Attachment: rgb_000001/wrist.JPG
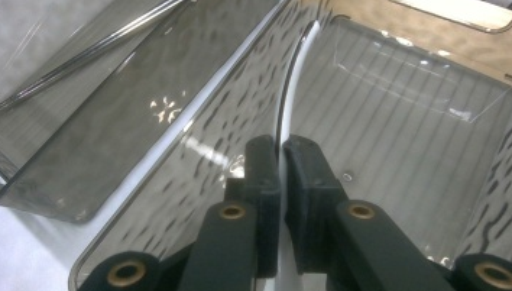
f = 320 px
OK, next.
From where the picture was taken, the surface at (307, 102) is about 24 cm away.
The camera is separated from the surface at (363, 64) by 25 cm.
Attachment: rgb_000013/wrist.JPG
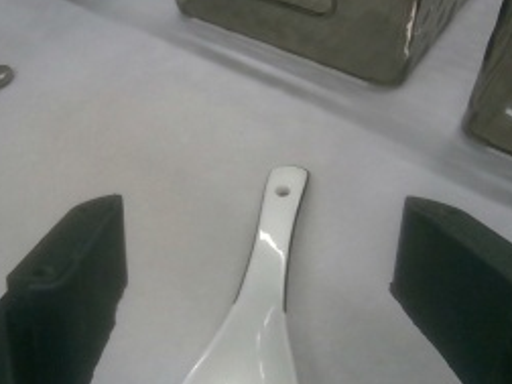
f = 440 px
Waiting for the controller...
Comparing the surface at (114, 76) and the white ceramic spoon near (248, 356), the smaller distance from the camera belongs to the white ceramic spoon near (248, 356).
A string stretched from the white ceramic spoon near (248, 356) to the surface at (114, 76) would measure 18 cm.
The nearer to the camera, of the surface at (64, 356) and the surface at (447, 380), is the surface at (64, 356).
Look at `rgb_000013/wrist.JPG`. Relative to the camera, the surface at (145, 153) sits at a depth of 22 cm.
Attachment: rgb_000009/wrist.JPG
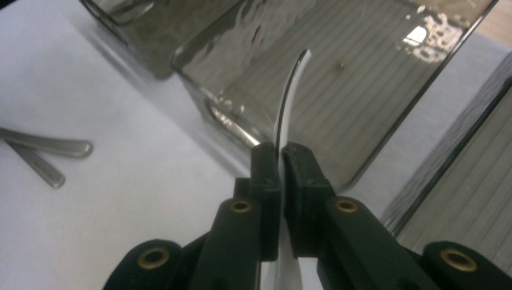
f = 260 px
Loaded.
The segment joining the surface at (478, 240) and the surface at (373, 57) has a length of 18 cm.
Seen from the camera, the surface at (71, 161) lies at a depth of 25 cm.
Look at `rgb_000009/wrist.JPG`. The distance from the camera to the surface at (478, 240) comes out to 19 cm.
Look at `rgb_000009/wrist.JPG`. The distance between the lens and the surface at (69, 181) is 25 cm.
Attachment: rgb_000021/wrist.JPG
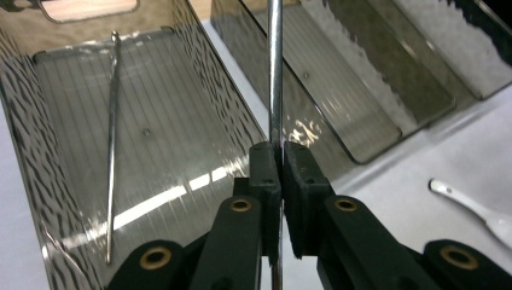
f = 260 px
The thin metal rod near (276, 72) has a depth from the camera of 10 cm.
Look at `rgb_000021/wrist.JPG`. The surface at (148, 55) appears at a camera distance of 30 cm.
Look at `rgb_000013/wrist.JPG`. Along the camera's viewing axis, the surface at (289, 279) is 17 cm out.
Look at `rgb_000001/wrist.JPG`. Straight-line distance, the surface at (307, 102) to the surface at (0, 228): 24 cm.
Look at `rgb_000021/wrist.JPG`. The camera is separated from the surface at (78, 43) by 28 cm.
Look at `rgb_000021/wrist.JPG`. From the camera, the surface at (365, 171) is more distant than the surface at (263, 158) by 21 cm.
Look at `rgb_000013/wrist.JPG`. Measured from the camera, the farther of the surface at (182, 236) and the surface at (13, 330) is the surface at (182, 236).
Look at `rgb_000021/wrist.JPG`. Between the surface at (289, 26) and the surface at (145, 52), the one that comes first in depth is the surface at (145, 52).
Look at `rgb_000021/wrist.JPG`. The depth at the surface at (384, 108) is 34 cm.
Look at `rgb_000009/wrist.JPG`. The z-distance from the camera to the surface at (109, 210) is 23 cm.
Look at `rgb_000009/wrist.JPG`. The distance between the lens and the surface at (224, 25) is 22 cm.
